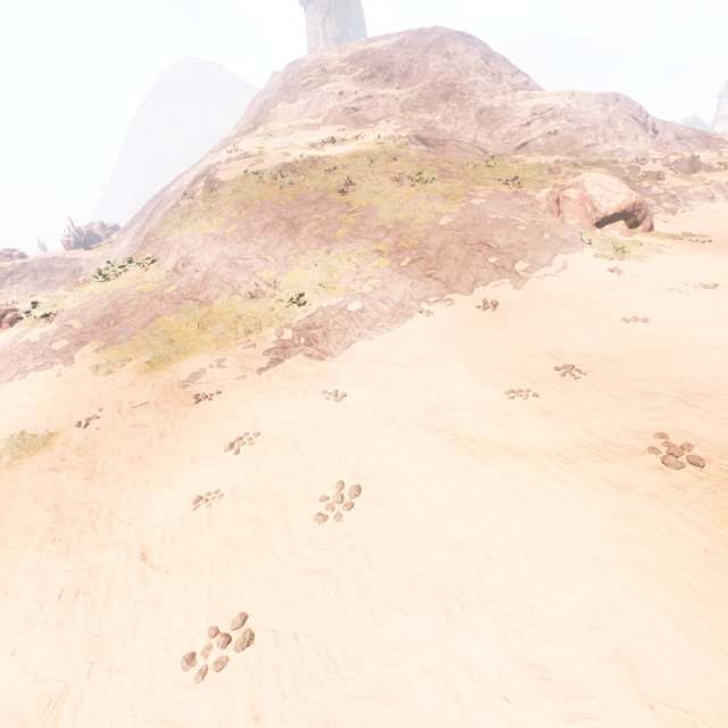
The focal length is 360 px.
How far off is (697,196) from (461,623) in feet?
102

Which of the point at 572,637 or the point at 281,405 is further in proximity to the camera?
the point at 281,405

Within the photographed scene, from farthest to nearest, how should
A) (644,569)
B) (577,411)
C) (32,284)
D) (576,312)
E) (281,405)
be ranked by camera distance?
(32,284) > (576,312) > (281,405) > (577,411) > (644,569)

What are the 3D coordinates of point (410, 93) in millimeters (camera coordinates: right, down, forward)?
(4714, -27646, 37250)

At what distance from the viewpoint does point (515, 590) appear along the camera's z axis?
3.90m

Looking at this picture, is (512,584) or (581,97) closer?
(512,584)

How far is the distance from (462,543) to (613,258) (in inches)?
569

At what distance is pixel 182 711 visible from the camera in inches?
133

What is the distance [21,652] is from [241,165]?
1016 inches

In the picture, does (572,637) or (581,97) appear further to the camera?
(581,97)

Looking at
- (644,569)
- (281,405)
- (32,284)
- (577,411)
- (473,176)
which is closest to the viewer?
(644,569)

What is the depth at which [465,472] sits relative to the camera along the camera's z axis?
5.62 metres

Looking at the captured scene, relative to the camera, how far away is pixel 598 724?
112 inches

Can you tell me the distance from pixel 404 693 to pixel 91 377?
425 inches

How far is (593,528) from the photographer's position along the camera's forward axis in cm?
441

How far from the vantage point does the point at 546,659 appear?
3.32m

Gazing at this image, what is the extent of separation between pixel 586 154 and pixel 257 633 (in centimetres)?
3713

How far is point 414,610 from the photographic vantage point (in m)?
3.89

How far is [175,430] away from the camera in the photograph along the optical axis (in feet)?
25.5

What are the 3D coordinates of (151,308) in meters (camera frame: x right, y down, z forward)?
(-7.28, -1.89, 12.48)

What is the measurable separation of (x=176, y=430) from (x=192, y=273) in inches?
301

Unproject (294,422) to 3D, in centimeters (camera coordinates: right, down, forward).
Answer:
(-146, 122, 759)

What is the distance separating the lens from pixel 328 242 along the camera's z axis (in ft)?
47.4
